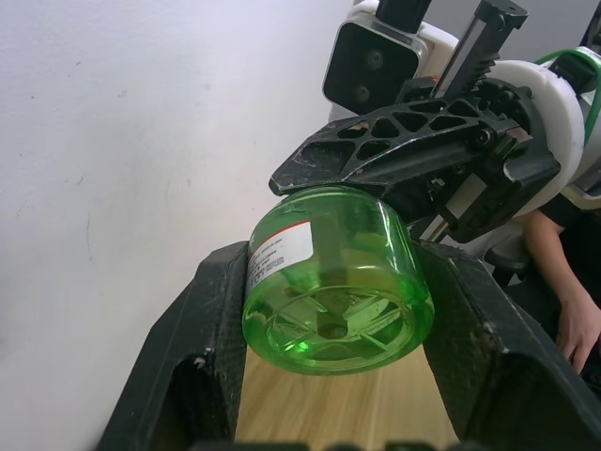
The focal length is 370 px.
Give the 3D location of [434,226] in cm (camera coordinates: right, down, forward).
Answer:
(5.1, 0.1, 14.4)

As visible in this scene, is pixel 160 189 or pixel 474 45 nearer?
pixel 474 45

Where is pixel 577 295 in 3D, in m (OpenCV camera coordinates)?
(0.636, 0.164, 0.847)

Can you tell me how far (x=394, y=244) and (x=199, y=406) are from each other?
0.160 ft

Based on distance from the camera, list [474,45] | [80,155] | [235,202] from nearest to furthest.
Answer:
[474,45] → [80,155] → [235,202]

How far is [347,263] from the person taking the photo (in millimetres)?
71

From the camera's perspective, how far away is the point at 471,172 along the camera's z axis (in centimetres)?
12.2

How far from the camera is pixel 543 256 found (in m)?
0.876

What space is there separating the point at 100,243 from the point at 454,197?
0.211 m

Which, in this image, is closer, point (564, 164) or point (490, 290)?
point (490, 290)

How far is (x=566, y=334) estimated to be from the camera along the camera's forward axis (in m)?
0.841

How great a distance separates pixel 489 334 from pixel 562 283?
99.5 centimetres

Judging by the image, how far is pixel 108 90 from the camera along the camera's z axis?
8.35 inches

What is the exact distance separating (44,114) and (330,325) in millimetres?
182

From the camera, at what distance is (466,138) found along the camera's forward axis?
0.365ft

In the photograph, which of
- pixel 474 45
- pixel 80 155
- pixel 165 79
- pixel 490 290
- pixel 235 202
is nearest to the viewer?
pixel 490 290

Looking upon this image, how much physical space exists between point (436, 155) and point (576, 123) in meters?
0.057

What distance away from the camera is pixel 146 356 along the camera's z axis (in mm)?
61

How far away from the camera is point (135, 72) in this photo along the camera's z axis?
0.228m

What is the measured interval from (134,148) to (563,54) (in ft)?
0.769

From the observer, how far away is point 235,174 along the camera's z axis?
39.6cm

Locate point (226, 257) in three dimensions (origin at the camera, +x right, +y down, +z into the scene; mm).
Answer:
(-17, 7, 83)
